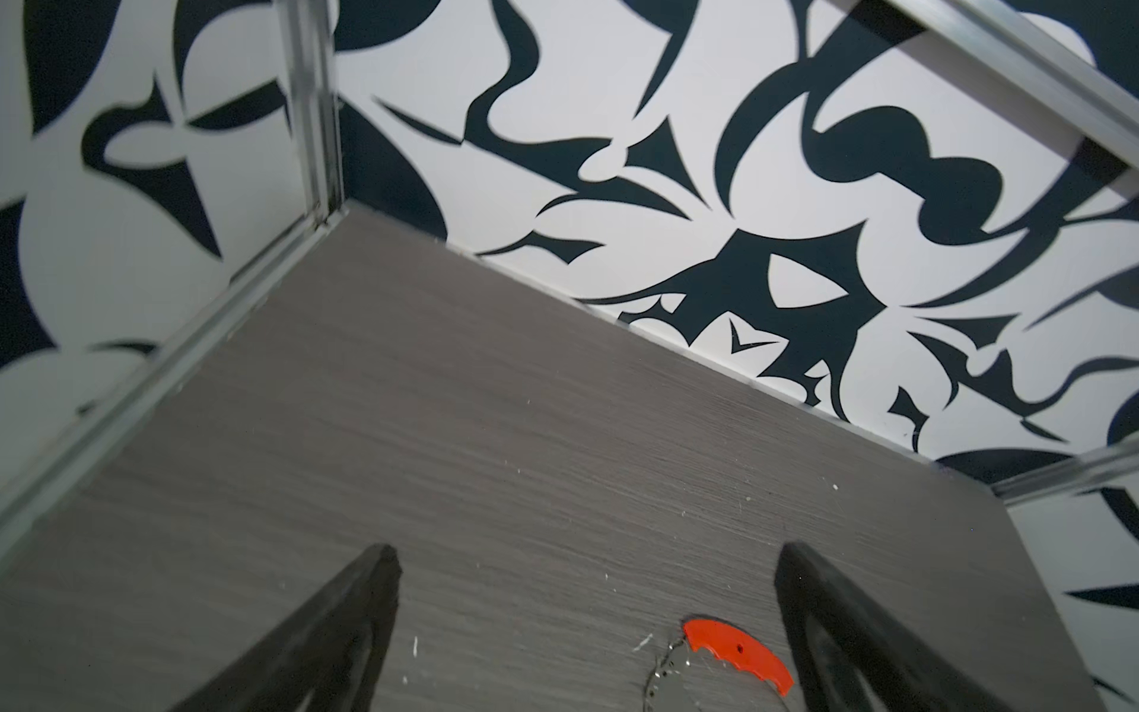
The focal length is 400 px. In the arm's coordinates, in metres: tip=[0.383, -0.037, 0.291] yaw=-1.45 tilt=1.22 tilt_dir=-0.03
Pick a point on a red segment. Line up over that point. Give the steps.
Red segment: pixel (736, 653)
Going straight down, the gripper lands at: (433, 667)
Offset right in the picture ≈ 0.268 m
Offset up in the picture ≈ 0.017 m
Picture right, in the arm's axes = (cos(yaw), sin(yaw)) = (cos(-1.45), sin(-1.45)) = (0.121, -0.993)
Picture up, in the arm's axes = (-sin(yaw), cos(yaw)) = (0.993, 0.121)
Move = offset right · picture right + offset up · picture up = 0.268 · (0.121, -0.993) + 0.017 · (0.993, 0.121) = (0.049, -0.264) m
Goal = tip + move = (0.383, -0.037) + (0.049, -0.264) = (0.432, -0.301) m
Distance to move = √(0.049² + (-0.264)²) = 0.269 m
Lined up to begin with (within 0.02 m)? 0.269 ≥ 0.02, so no
